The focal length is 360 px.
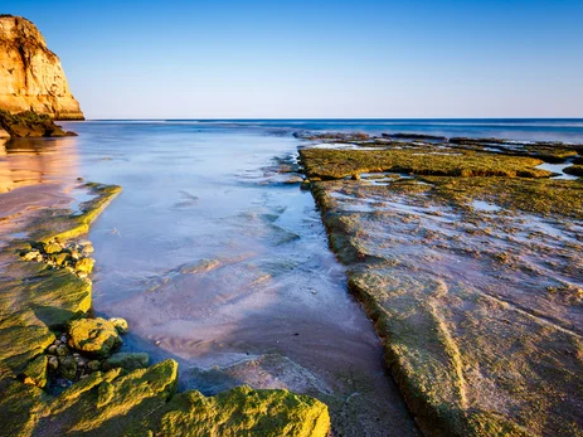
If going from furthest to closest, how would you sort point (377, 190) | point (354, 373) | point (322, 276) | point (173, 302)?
point (377, 190)
point (322, 276)
point (173, 302)
point (354, 373)

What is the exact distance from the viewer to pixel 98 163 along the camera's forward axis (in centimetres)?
2090

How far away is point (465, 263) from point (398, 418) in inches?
150

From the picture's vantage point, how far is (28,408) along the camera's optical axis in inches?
105

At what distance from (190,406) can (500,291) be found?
4513mm

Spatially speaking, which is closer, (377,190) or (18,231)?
(18,231)

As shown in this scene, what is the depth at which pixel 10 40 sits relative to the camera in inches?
2521

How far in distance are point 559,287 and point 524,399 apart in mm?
2880

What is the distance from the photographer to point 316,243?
7.74 meters

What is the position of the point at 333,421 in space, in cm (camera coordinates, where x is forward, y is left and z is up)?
(303, -36, -174)

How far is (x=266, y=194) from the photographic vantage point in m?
12.9

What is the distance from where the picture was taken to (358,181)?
14.0 metres

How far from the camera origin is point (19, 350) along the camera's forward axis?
11.1 ft

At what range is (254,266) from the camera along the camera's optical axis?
6.46 meters

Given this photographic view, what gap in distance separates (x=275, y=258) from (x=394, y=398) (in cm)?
385

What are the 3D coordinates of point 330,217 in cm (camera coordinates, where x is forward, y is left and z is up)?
(911, -99, 2)

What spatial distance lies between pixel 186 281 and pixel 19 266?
247 centimetres

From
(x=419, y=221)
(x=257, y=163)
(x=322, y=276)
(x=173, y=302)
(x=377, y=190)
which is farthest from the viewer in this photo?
(x=257, y=163)

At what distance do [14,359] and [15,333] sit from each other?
50cm

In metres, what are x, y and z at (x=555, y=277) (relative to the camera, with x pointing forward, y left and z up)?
(5.58, -4.13, -0.93)

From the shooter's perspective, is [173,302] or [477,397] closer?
[477,397]

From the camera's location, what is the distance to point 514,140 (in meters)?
43.4

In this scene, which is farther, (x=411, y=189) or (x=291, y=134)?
(x=291, y=134)
